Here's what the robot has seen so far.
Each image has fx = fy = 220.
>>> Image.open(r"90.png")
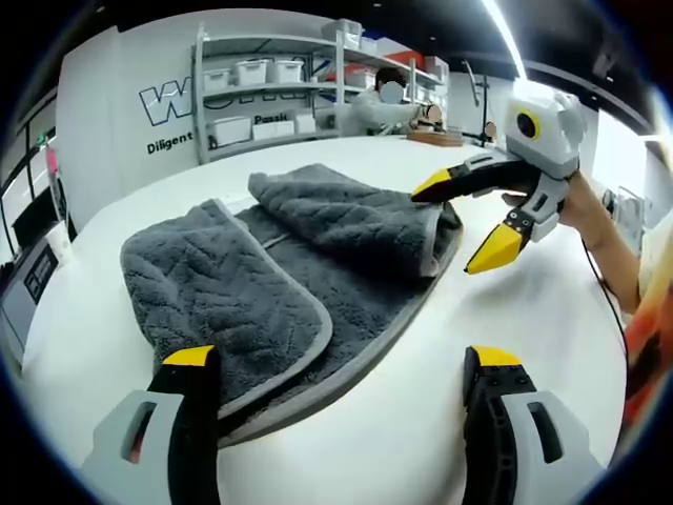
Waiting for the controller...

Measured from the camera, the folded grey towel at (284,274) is 171 mm away.
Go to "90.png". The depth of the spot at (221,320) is 120 mm.
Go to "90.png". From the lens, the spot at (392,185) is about 384 mm away.
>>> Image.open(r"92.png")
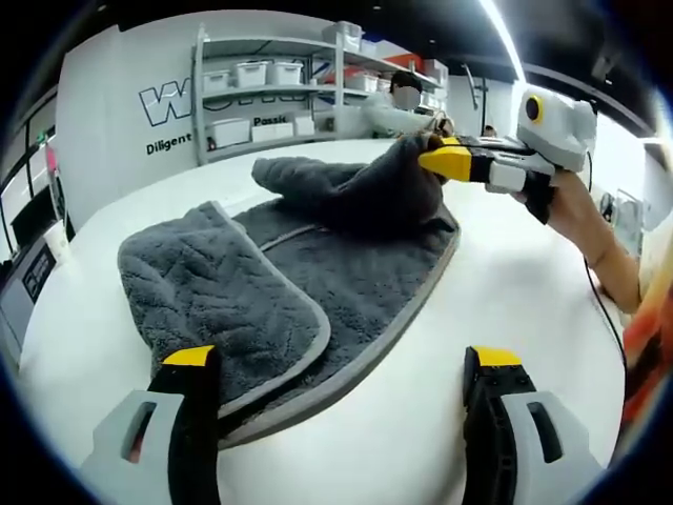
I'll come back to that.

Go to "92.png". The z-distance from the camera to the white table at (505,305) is 150 mm.
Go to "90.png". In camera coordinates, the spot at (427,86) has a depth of 3574 mm.
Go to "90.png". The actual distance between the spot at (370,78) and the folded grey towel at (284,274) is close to 3180 mm.
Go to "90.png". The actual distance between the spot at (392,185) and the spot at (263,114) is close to 2594 mm.
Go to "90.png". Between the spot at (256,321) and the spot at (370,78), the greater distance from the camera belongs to the spot at (370,78).
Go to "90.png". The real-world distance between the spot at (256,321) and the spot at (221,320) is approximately 23 mm.
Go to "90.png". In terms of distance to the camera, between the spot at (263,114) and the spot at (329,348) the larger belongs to the spot at (263,114).
